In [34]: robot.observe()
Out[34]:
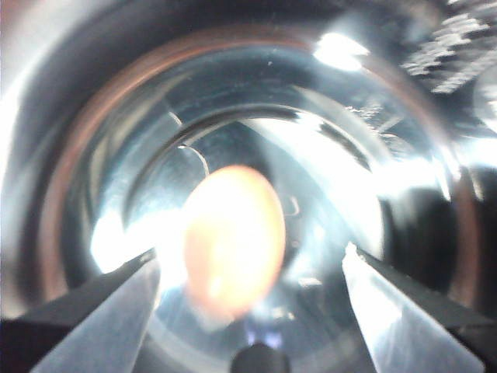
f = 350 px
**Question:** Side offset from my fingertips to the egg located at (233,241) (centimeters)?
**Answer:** Left: 0.7 cm

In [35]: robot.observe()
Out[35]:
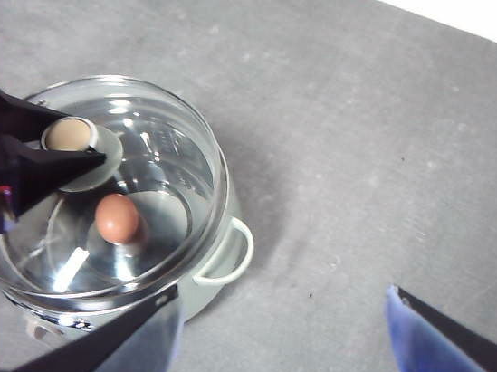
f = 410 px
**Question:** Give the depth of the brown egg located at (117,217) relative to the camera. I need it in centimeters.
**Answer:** Approx. 42.8 cm

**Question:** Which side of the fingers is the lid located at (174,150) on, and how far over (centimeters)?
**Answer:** Left: 12.7 cm

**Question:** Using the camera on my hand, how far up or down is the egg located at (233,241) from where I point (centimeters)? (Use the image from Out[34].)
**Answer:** Up: 1.0 cm

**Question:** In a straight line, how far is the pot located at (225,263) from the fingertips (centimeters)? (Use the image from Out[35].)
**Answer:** Approx. 27.5 cm

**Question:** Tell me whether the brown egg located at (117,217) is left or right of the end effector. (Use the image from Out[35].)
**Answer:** Left

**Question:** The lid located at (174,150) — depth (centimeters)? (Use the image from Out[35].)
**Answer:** Approx. 47.1 cm

